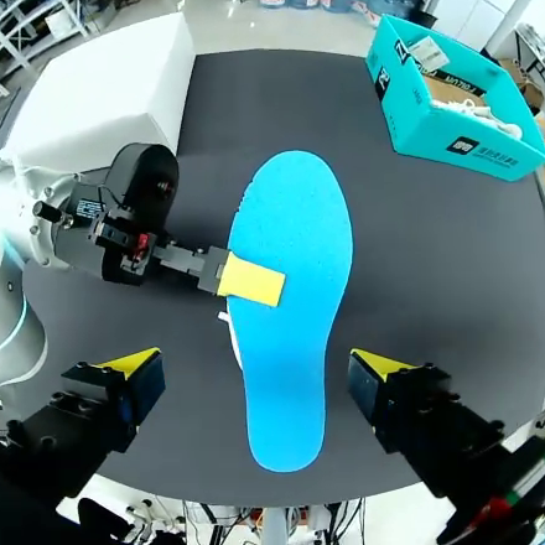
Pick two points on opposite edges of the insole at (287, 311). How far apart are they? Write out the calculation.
Actual span ≈ 6.9 cm
Opposite edges: (227, 301), (335, 319)
Span in pixels = √((335 - 227)² + (319 - 301)²) = 109 px
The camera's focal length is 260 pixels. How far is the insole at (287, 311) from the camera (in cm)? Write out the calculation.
Depth = focal length × actual span / span in pixels = 260 × 6.9 / 109 = 16.5 cm
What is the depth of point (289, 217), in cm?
16.1
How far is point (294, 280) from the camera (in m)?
0.158
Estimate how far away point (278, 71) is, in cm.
45.3
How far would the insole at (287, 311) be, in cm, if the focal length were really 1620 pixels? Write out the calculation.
Depth = focal length × actual span / span in pixels = 1620 × 6.9 / 109 = 102.6 cm
